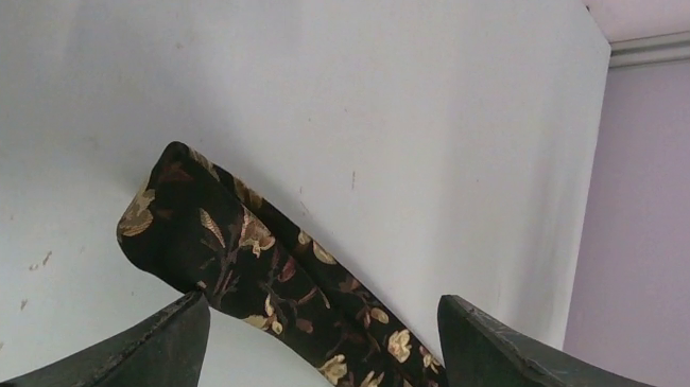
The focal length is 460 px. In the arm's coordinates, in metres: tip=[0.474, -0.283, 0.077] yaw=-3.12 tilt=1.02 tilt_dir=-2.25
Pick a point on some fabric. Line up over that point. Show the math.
Fabric: at (206, 235)
Where the gripper would land: (234, 281)
Offset right in the picture ≈ -0.015 m
Offset up in the picture ≈ 0.019 m
Picture right, in the arm's axes = (cos(yaw), sin(yaw)) = (cos(-3.12), sin(-3.12)) = (-1.000, -0.022)
Picture up, in the arm's axes = (-sin(yaw), cos(yaw)) = (0.022, -1.000)
Move = offset right · picture right + offset up · picture up = -0.015 · (-1.000, -0.022) + 0.019 · (0.022, -1.000) = (0.015, -0.019) m
Goal = tip + move = (0.474, -0.283) + (0.015, -0.019) = (0.489, -0.302) m
Distance to move = √(0.015² + (-0.019)²) = 0.024 m
Lined up already (within 0.02 m)? 0.024 ≥ 0.02, so no
